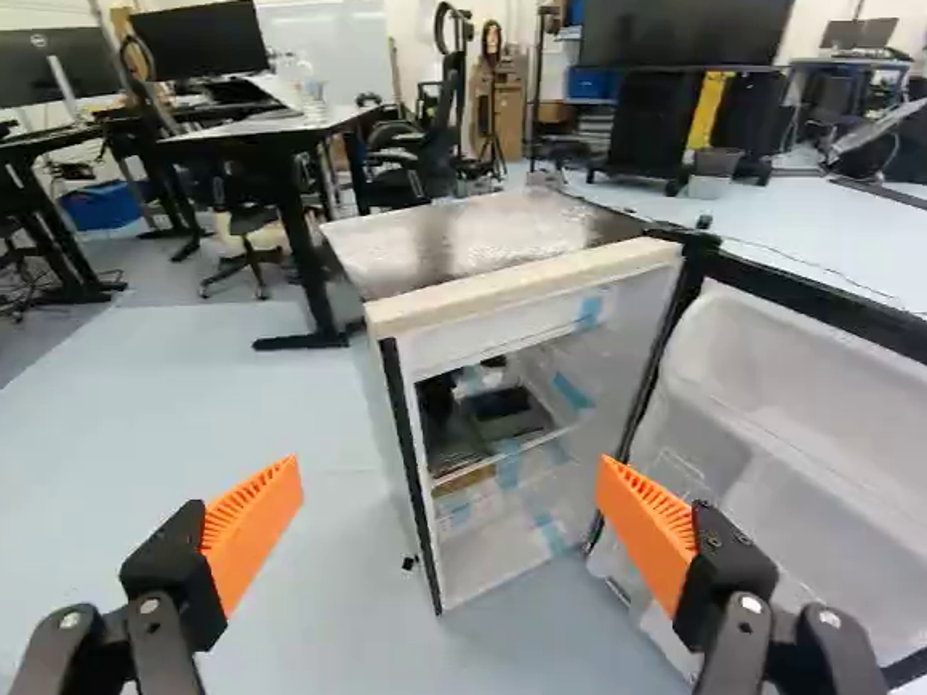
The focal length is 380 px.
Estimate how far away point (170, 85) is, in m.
1.85
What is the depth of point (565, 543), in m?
0.95
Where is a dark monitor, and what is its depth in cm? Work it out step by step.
Pixel: (196, 42)
Edges: (148, 49), (262, 33)
Size in pixels = sqrt((262 - 148)^2 + (49 - 33)^2) = 115 px
Actual size: about 53.0 cm
Distance from the camera = focal length * actual size / size in pixels = 380 * 53.0 / 115 = 175.1 cm
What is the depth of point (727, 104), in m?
3.56
